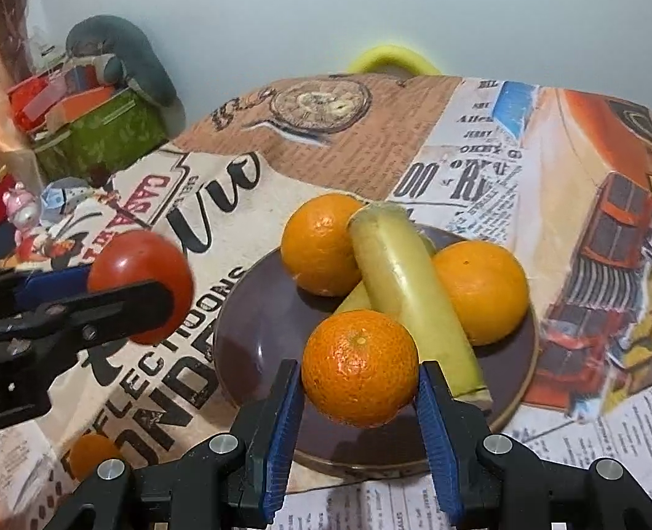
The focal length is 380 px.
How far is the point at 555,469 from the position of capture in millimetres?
61

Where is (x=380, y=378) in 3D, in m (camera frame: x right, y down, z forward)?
(0.015, 0.032, 0.102)

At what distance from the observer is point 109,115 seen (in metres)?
1.23

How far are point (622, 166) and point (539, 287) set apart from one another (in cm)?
19.1

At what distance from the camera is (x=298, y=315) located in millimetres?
247

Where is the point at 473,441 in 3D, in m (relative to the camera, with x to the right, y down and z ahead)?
(0.033, 0.040, 0.076)

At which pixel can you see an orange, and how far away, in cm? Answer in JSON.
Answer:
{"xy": [358, 367], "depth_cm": 10.4}

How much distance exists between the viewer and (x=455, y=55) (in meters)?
1.02

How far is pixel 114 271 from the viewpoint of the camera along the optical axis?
0.433 feet

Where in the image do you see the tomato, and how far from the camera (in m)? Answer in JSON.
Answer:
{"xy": [140, 276], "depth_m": 0.133}

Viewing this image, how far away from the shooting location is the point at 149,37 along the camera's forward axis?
125.1cm

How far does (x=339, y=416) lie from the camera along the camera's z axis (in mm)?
105

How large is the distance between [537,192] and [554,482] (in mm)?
284

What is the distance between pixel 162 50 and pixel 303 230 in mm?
1512

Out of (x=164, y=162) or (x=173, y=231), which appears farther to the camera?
(x=164, y=162)

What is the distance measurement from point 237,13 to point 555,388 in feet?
4.67

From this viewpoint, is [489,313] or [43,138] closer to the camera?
[489,313]

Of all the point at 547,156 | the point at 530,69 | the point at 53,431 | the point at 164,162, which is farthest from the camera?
the point at 530,69

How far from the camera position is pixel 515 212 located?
0.28 meters
